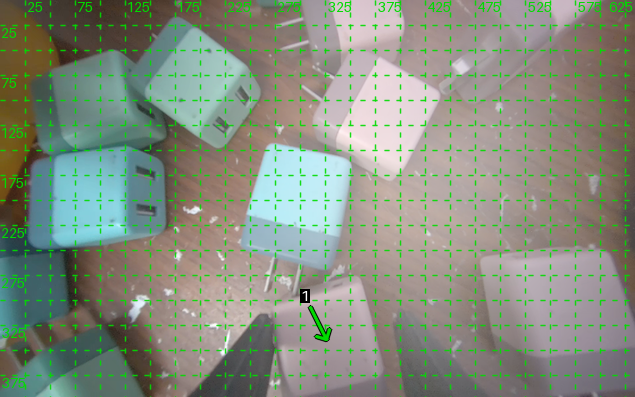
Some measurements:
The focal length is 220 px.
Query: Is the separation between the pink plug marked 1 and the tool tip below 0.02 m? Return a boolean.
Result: True
